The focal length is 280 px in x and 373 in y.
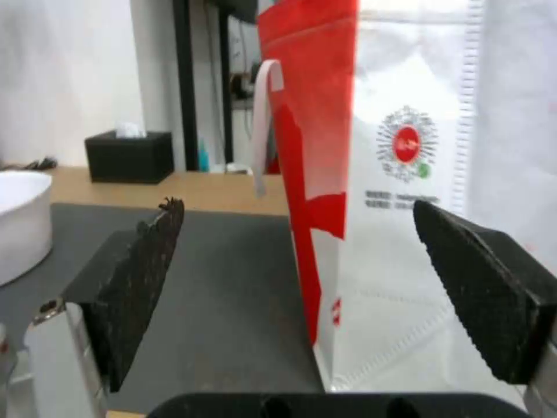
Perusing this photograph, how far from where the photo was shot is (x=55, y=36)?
83.8 cm

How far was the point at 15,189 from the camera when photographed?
0.537 m

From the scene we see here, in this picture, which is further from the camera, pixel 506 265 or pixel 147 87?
pixel 147 87

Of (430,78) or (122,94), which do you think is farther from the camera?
(122,94)

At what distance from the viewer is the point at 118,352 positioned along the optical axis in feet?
0.251

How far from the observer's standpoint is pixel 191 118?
0.997 meters

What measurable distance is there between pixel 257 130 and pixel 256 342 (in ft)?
0.621

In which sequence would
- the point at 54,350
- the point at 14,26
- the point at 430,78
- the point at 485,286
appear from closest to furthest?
the point at 54,350 < the point at 485,286 < the point at 430,78 < the point at 14,26

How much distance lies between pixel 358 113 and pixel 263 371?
8.90 inches

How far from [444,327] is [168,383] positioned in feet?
0.899

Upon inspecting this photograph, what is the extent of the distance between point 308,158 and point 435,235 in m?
0.156

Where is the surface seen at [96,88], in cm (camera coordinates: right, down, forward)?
(-56.2, -27.8, 86.5)

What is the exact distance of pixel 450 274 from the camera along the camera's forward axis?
4.05 inches

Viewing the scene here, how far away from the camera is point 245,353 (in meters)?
0.330

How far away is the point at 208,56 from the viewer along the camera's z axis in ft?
4.078

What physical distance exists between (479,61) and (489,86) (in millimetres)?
16

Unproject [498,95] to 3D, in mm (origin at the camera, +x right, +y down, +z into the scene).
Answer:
(162, -63, 206)

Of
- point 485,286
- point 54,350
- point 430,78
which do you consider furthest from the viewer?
point 430,78

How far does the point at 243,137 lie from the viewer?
6.423 ft

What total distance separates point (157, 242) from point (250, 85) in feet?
7.209

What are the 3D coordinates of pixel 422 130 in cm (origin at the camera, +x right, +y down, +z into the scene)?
(11.2, -4.5, 21.7)

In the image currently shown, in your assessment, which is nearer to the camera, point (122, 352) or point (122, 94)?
point (122, 352)

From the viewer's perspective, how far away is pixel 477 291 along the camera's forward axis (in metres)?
0.090
